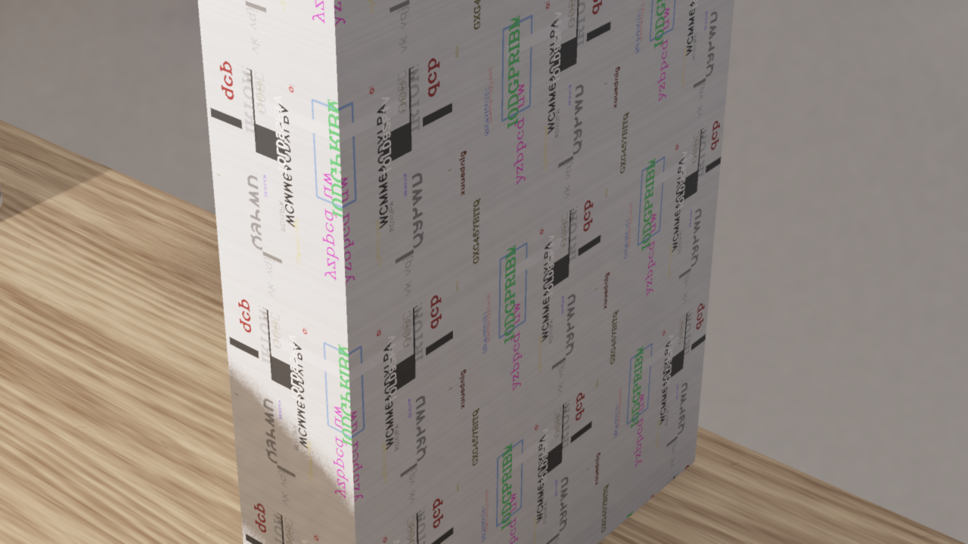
Please determine how far apart pixel (528,538) and pixel (608,356) are. Measure in cm. Leave out the unit.
7.4

Please tell me the depth of pixel (389,281) as seen from the camera. Measure in cm. Leave out the unit.
52.2

How far are pixel (544,226) and pixel (842,89) from each other? Measure in cm. Leave out the unit.
211.1

How far does pixel (389,281) sit from pixel (499,446)? Measure in cm. Leave out the unit.
10.7

Check which of pixel (147,215) and pixel (608,356) is farther from the camera.
pixel (147,215)

What's the z-distance of pixel (499,446) from the camera? Measure in cm. Leave out the unit.
60.6

Camera-to-pixel (544,226) range? Measure in cm. Leave out the unit.
58.0

Order pixel (842,89) and pixel (528,538) by distance to the camera: which is closest?
pixel (528,538)

